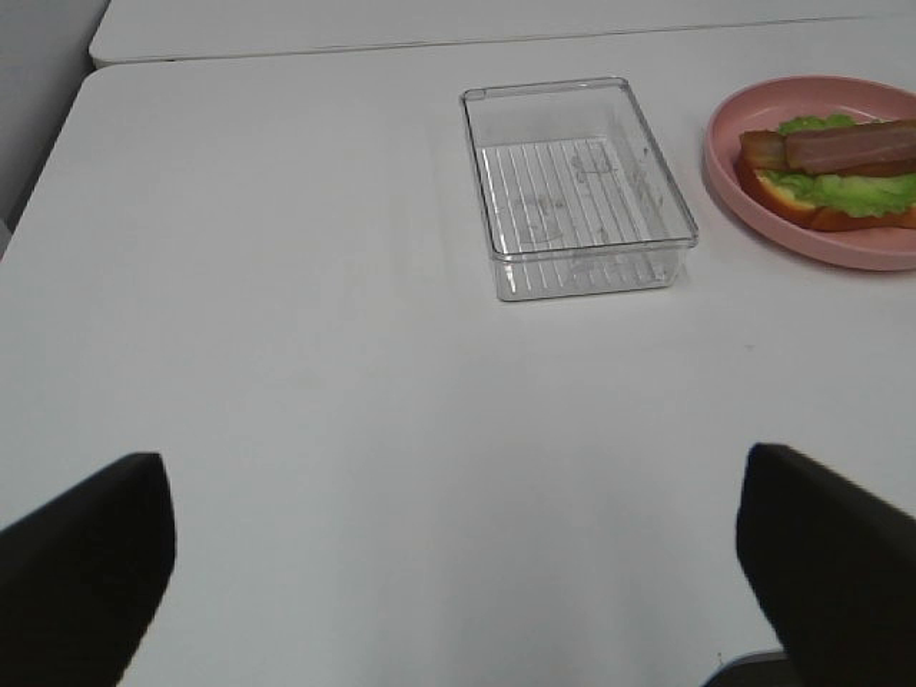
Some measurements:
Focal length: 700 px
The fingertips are 25 centimetres off the countertop.
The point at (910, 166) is 4 centimetres above the countertop.
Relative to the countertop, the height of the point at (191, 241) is 0 centimetres.
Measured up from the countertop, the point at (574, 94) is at 4 centimetres.
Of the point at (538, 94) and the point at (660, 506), the point at (538, 94) is higher.
